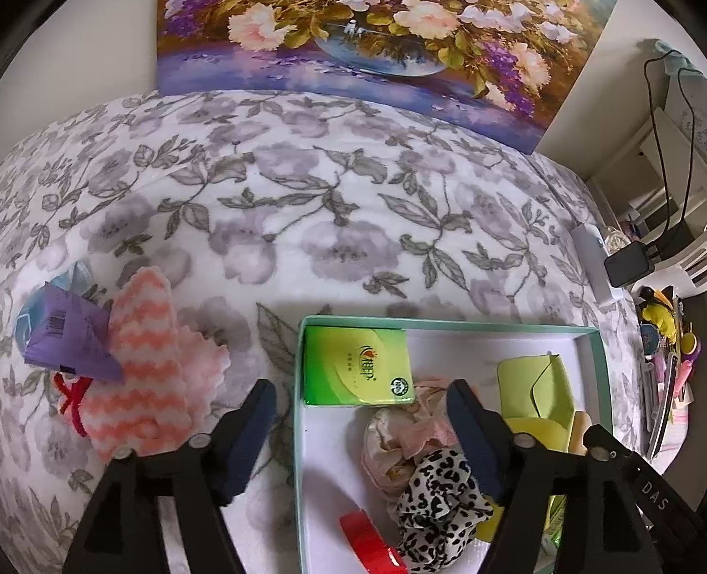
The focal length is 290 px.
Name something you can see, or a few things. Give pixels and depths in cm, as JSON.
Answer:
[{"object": "floral blanket", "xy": [314, 199], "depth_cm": 23.8}, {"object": "box", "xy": [454, 327], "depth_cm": 18.9}]

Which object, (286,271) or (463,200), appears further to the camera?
(463,200)

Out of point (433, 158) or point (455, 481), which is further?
point (433, 158)

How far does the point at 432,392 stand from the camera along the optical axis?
0.551 ft

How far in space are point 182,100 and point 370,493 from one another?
481 millimetres

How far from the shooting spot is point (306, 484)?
5.67 inches

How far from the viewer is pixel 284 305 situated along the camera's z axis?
0.194m

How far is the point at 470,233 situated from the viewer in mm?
263

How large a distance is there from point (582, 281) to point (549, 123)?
260 mm

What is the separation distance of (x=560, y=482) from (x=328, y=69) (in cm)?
42.9

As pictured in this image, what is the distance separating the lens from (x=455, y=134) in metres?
0.343

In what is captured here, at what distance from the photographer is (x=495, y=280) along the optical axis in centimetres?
24.5

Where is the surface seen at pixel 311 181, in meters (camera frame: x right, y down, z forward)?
(-0.038, -0.095, 0.245)

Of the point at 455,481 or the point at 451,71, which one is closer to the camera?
the point at 455,481

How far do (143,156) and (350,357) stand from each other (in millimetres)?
305

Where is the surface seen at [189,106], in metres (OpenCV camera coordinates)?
(-0.214, -0.242, 0.275)

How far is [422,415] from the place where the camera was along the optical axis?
15.8 centimetres

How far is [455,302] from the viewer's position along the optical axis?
22.5cm
